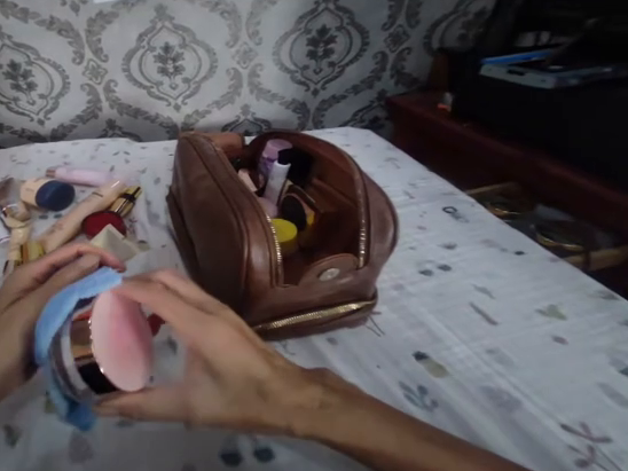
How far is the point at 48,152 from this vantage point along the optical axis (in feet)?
1.916

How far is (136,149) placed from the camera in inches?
24.34

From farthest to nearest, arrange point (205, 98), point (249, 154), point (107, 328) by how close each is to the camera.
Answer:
point (205, 98) → point (249, 154) → point (107, 328)

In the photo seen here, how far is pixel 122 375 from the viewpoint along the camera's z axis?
21.1cm

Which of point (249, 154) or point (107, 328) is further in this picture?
point (249, 154)

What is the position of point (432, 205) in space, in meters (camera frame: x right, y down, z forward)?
(0.150, -0.062, 0.594)

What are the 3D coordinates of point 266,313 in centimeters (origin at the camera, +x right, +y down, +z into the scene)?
(-4.6, 9.2, 37.1)

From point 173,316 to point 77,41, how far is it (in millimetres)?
766

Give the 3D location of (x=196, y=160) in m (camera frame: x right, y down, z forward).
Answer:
(-0.117, -0.100, 0.363)

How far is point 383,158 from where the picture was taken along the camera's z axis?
0.682 metres

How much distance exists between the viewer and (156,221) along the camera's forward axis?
481mm

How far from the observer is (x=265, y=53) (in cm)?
74.0

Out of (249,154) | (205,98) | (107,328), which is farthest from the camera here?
(205,98)

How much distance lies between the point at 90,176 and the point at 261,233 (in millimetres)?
396

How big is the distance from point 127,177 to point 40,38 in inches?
18.22

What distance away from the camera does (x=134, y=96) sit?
0.711m

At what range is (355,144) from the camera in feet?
2.331

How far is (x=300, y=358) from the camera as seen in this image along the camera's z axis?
382mm

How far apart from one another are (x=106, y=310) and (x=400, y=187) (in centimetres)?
50.6

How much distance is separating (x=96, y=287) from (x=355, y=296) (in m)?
0.243

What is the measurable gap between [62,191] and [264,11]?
64.3cm

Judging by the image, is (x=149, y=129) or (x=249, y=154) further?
(x=149, y=129)
